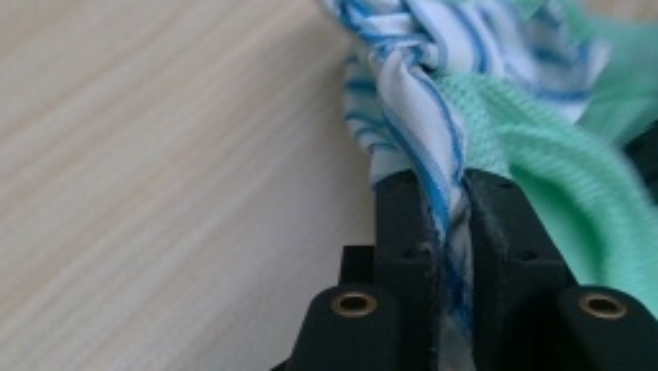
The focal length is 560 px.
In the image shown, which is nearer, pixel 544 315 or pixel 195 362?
pixel 544 315

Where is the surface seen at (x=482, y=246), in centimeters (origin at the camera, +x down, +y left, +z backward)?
(1.0, -2.5, -8.7)

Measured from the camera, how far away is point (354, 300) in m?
0.074

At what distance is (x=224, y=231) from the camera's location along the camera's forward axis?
0.583ft

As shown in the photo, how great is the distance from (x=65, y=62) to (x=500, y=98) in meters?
0.159

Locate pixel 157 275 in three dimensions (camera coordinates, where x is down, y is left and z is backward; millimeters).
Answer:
(27, 51, -172)

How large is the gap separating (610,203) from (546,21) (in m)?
0.059

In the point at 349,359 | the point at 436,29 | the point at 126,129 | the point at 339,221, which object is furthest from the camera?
the point at 126,129

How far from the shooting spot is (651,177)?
0.154 metres

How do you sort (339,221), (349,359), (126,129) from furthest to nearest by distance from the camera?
1. (126,129)
2. (339,221)
3. (349,359)

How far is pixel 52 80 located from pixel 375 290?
178 mm

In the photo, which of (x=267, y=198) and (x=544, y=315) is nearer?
(x=544, y=315)

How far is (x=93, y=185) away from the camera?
188 millimetres

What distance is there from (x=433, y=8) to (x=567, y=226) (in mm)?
71

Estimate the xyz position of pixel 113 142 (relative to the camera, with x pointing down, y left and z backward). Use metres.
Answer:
(-0.015, 0.072, -0.195)

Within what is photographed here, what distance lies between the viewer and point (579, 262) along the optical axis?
14.8cm

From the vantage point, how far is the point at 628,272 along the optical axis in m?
0.147

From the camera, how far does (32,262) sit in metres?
0.176

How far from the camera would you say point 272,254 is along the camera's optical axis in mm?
174

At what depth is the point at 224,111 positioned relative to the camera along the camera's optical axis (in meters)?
0.200

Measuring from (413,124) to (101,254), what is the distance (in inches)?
4.52

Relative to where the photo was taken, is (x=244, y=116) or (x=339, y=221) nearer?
(x=339, y=221)

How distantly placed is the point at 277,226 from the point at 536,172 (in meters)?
0.081
